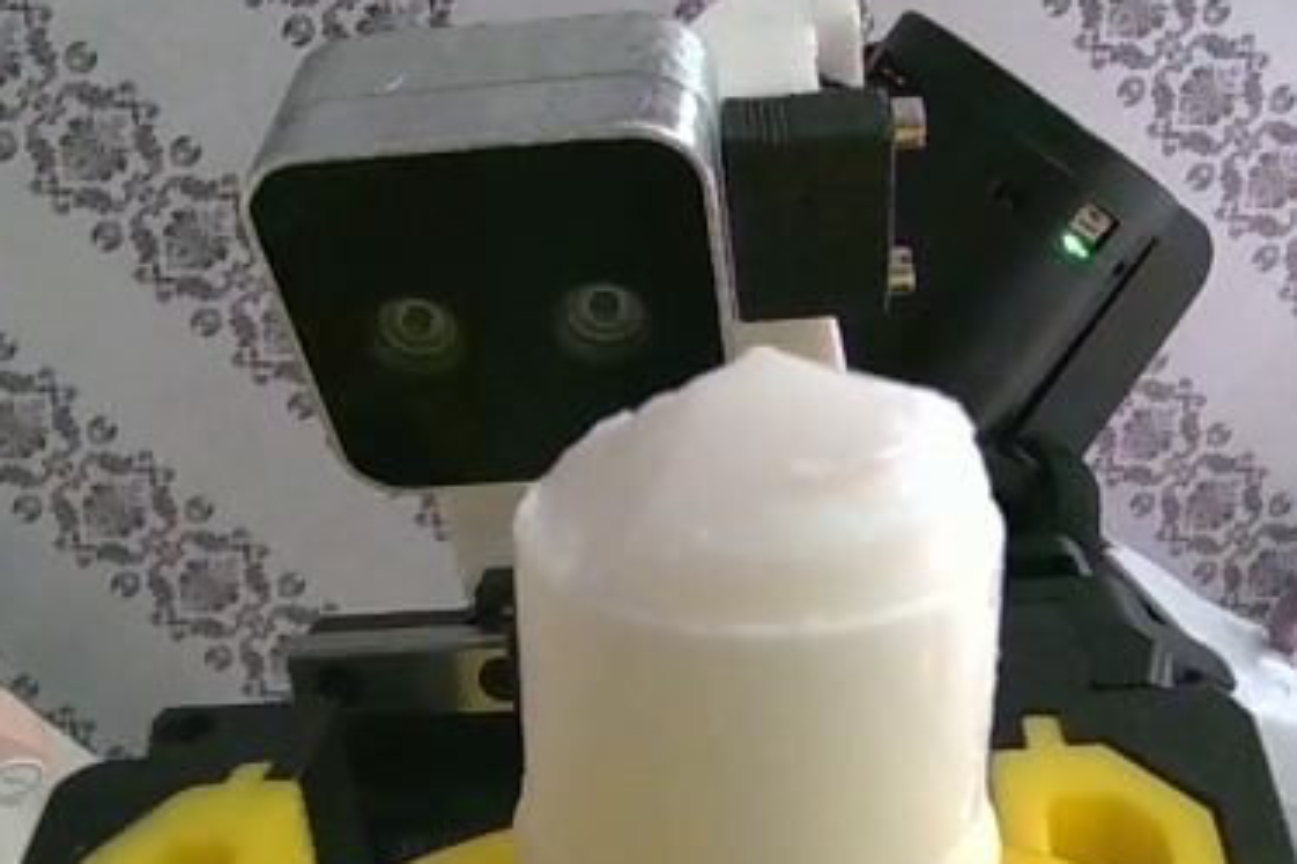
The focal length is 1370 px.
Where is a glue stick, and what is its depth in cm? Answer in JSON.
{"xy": [757, 567], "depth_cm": 6.0}
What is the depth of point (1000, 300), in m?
0.218
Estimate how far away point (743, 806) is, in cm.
6.2
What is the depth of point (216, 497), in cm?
68.2
